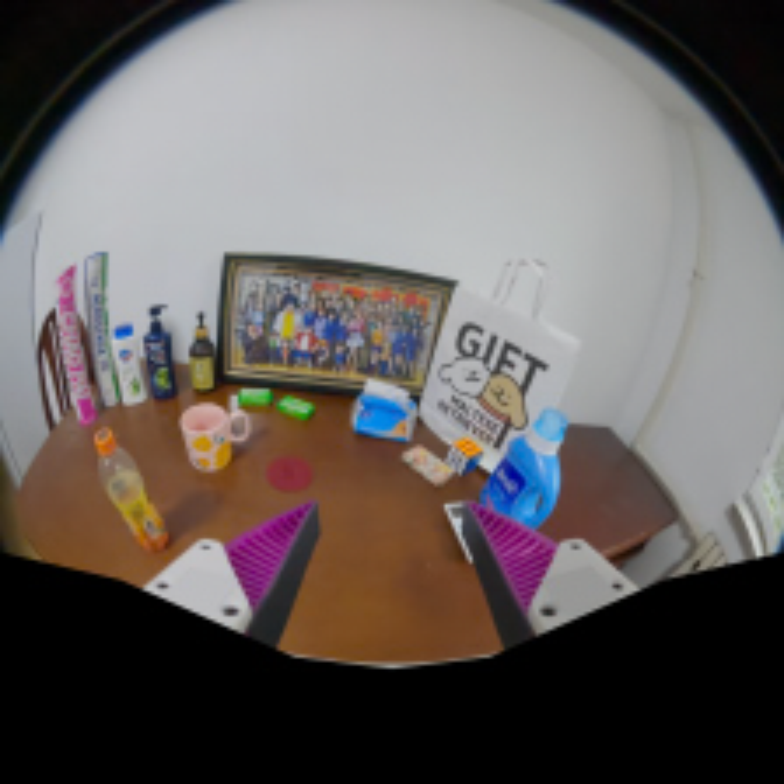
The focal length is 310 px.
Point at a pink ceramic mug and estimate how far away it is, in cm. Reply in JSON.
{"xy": [197, 421], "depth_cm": 51.8}
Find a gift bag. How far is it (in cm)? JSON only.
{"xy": [495, 369], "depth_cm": 61.3}
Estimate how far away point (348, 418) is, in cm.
75.1
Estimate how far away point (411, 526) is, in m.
0.496
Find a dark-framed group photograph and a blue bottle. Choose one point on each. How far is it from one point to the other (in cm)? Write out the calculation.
Dark-framed group photograph: pixel (327, 323), depth: about 76.3 cm
Blue bottle: pixel (526, 484), depth: about 45.9 cm
Offset across the image: about 51.2 cm
Depth offset = 76.3 - 45.9 = 30.4 cm
Straight-line distance = sqrt(offset across the image^2 + depth offset^2) = sqrt(51.2^2 + 30.4^2) = 59.5 cm
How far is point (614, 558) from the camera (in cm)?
54.4
